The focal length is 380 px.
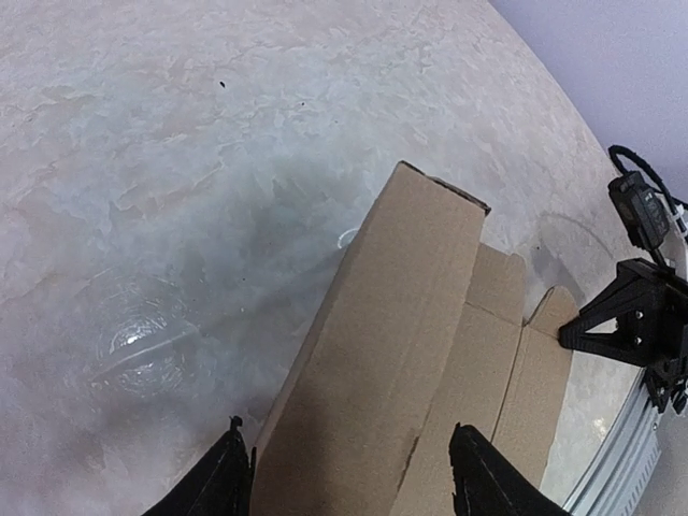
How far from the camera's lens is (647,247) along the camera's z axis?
0.212 metres

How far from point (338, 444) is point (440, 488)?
0.133m

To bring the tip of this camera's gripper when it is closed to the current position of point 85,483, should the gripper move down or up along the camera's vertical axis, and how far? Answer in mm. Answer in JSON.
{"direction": "down", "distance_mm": 71}

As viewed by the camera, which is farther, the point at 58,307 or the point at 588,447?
the point at 588,447

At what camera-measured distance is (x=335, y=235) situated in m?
0.257

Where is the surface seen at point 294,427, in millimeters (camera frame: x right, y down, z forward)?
(-16, 52, 109)

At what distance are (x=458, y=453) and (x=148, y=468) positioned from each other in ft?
0.553

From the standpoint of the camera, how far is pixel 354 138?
293mm

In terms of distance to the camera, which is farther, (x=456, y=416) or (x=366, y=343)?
(x=456, y=416)

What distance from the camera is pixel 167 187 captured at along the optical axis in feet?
0.728

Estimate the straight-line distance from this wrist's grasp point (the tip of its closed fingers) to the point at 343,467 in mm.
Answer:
20

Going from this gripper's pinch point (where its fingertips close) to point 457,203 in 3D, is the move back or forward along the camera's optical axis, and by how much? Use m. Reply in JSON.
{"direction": "forward", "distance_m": 0.069}

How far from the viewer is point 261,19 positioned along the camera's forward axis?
30.5cm

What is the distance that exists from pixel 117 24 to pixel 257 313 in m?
0.279

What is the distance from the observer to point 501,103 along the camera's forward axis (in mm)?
405

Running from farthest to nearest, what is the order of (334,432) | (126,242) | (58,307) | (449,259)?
(126,242)
(58,307)
(449,259)
(334,432)

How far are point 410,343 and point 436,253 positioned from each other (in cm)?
4.0

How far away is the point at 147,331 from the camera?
7.50 inches

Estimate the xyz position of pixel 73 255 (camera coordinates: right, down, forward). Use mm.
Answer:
(-161, -2, 185)

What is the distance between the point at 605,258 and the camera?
39.3 cm

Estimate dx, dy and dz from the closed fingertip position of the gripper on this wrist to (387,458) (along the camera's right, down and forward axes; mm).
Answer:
(12, 14, 17)

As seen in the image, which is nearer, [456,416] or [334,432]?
[334,432]

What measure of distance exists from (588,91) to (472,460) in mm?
699

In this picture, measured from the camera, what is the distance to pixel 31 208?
181 millimetres

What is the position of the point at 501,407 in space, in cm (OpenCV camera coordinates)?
(10.6, 10.1, 23.0)

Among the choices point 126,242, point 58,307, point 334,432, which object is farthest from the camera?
point 126,242

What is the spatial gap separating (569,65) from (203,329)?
0.707 m
